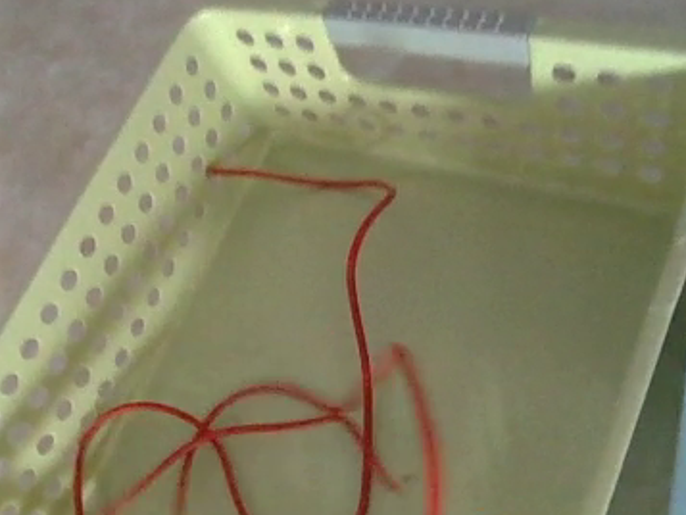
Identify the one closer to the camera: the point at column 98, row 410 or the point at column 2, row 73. The point at column 98, row 410.
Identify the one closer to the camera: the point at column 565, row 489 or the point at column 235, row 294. The point at column 565, row 489.
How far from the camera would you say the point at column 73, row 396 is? Maybe 29.8 centimetres.
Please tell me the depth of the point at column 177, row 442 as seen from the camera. Looks like 31.5 centimetres.
